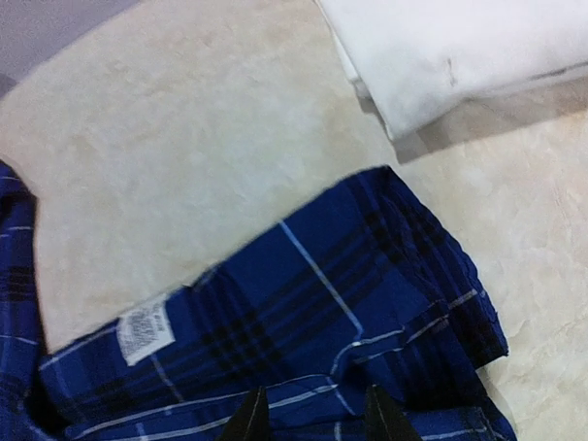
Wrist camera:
Give the sideways, vertical and forward/back distances from the fingertips to the white cloth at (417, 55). (Unit: millimetres)
right 57 millimetres / up 109 millimetres / forward 121 millimetres
Is the shirt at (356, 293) found on the right side of the jaws from the camera's view? Yes or no?
yes
Where does the white label sit, left or right, with respect to the gripper?
left
How far ahead, along the approach direction, is the white label from the gripper fingers? (Unit: millimetres)
94 millimetres
How far forward must the end effector still travel before its fingertips come level with the shirt? (Unit: millimetres)
84 millimetres
